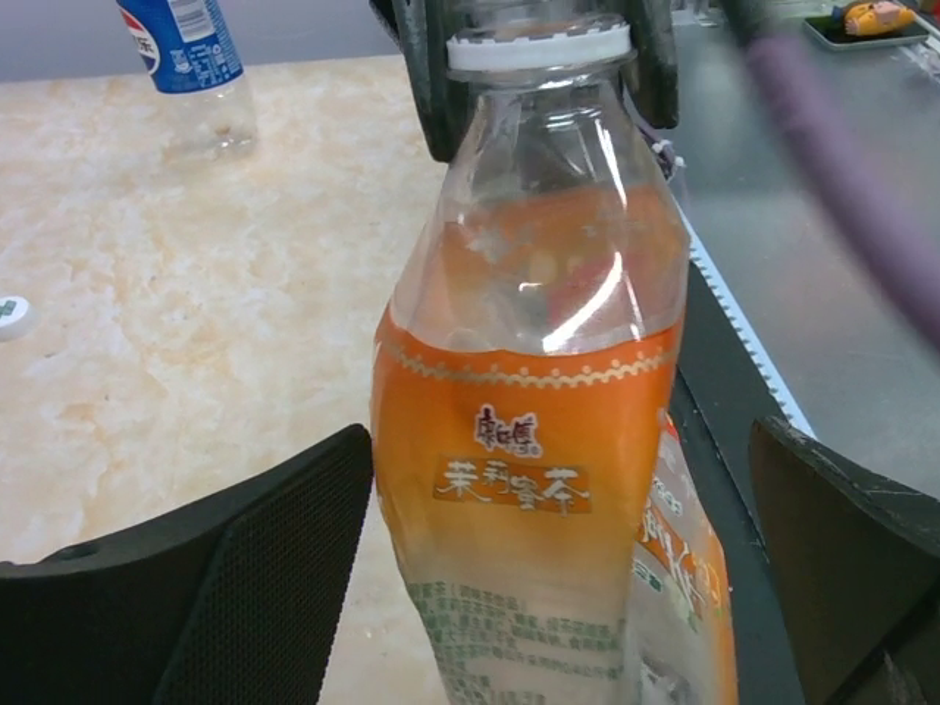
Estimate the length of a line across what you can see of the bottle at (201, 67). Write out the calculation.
Real size ~ 6.9 cm
Edges: (154, 86), (237, 53)
Apparent size = sqrt((237 - 154)**2 + (86 - 53)**2) = 89 px
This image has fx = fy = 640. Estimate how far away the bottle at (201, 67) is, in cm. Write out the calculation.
Distance from the camera = focal length * real size / apparent size = 640 * 6.9 / 89 = 49.6 cm
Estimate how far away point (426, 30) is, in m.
0.10
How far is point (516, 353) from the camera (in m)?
0.09
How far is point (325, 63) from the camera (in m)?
0.67
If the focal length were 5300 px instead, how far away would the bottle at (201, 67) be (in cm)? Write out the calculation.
Distance from the camera = focal length * real size / apparent size = 5300 * 6.9 / 89 = 410.9 cm
